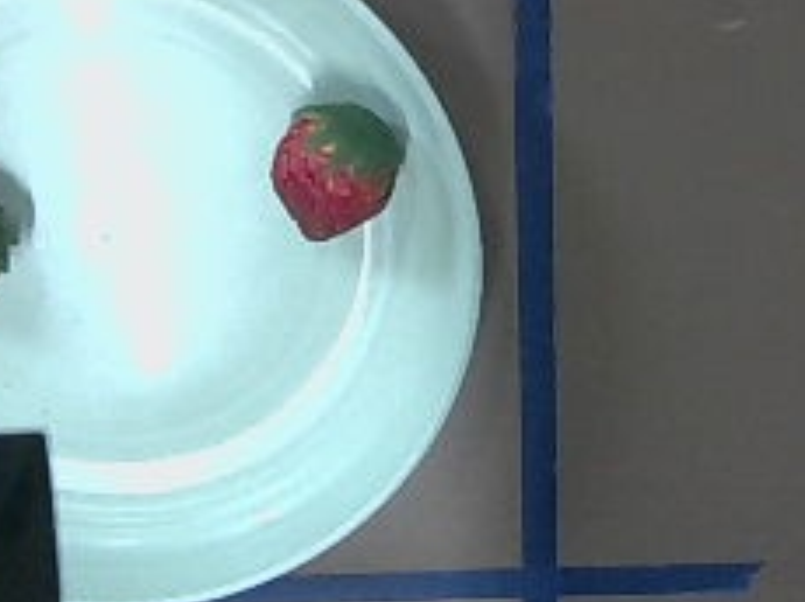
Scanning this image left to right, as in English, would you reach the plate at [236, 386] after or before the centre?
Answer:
Before.
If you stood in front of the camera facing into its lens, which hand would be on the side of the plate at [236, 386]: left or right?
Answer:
Right.
